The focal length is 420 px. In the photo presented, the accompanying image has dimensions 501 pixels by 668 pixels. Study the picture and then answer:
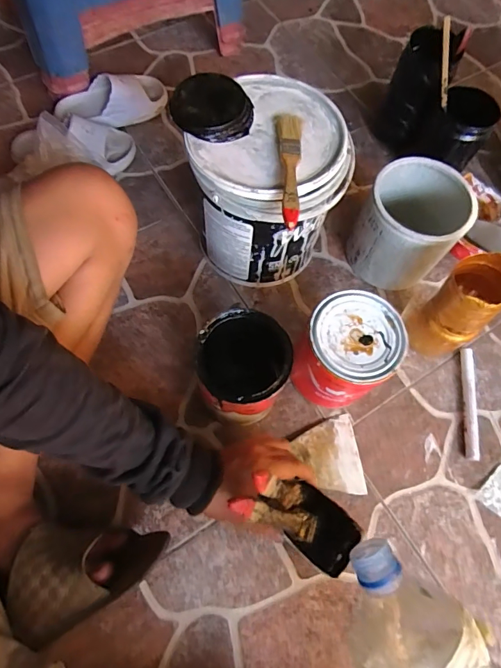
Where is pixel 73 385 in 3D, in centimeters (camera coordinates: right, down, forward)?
(-14.1, 4.0, 33.0)

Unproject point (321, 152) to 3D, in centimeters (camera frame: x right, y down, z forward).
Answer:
(7.8, -20.2, 45.2)

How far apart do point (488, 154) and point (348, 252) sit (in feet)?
1.19

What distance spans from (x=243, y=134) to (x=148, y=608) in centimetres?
52.8

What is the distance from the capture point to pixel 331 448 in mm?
523

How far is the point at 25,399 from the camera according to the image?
0.31m

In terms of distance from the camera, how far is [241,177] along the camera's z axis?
430 millimetres

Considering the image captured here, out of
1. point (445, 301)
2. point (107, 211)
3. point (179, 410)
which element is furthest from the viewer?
point (179, 410)

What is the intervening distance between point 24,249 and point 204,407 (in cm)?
27.3

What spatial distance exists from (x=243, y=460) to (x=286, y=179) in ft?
0.94

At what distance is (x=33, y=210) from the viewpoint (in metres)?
0.41

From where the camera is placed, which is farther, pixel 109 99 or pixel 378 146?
pixel 378 146

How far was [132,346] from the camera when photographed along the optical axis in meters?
0.56

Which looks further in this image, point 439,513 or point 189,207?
point 189,207

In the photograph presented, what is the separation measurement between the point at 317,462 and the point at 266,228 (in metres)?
0.29

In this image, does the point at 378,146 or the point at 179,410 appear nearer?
the point at 179,410

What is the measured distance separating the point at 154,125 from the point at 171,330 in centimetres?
38.0

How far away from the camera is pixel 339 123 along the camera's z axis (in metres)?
0.46

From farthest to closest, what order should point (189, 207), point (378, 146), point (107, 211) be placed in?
1. point (378, 146)
2. point (189, 207)
3. point (107, 211)

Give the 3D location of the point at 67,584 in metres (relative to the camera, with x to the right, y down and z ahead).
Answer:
(-0.160, 0.217, 0.369)

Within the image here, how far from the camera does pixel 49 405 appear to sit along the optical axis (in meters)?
0.32

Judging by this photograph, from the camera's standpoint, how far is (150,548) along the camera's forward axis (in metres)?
0.41

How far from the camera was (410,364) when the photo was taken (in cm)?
57.7
